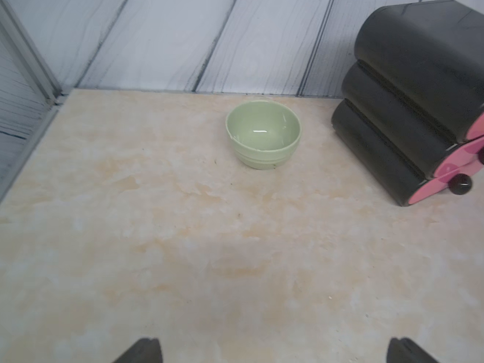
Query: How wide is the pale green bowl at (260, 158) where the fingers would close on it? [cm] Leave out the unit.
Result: 10.8
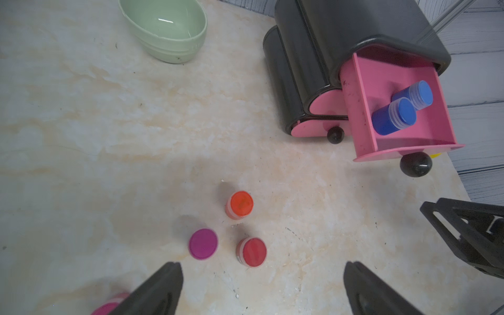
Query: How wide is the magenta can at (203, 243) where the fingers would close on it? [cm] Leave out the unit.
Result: 3.1
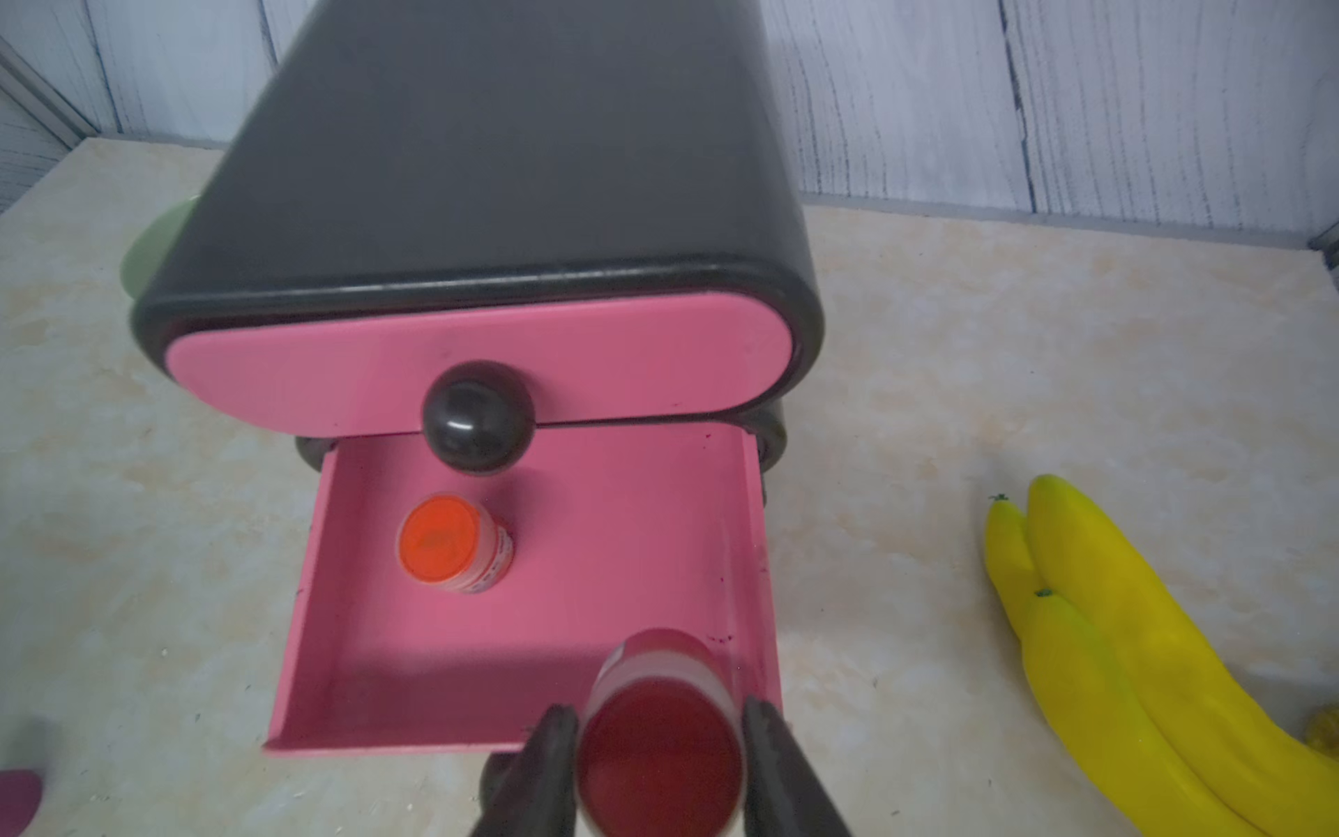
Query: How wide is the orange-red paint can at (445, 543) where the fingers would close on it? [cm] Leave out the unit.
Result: 4.0
